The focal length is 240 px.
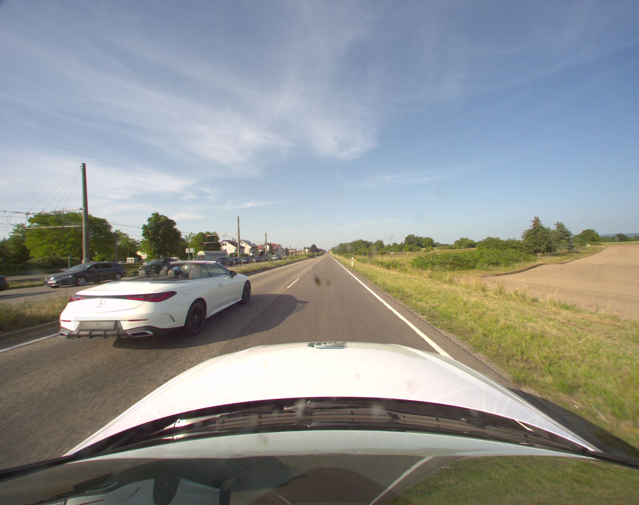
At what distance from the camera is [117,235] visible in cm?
4771

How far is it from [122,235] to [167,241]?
94.0 feet

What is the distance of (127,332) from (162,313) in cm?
58

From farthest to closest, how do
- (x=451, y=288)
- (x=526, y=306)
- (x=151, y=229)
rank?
(x=151, y=229) → (x=451, y=288) → (x=526, y=306)

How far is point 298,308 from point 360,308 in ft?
5.91

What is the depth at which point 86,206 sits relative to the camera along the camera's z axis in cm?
2477

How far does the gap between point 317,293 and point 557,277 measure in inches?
856

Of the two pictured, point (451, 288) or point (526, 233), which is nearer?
point (451, 288)

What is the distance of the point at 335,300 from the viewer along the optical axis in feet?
26.5

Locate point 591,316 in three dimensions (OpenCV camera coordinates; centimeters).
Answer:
(754, 182, 673)

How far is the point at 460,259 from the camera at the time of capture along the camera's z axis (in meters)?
24.2

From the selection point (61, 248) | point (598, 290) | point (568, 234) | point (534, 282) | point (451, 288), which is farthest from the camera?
point (568, 234)

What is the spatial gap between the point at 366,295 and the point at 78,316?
25.5 ft

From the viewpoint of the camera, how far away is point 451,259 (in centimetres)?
2647

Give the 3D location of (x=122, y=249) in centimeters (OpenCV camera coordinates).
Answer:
(-3937, -36, 4663)

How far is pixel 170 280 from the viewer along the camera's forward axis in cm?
552

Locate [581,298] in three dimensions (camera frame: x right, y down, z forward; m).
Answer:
(11.15, 2.02, 10.36)

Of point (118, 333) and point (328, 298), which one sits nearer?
point (118, 333)

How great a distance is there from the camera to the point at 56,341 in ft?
8.35

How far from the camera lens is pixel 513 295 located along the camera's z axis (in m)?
8.64

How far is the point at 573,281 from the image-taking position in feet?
55.2

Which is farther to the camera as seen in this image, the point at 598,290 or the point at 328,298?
the point at 598,290

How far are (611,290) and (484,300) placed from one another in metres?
10.7
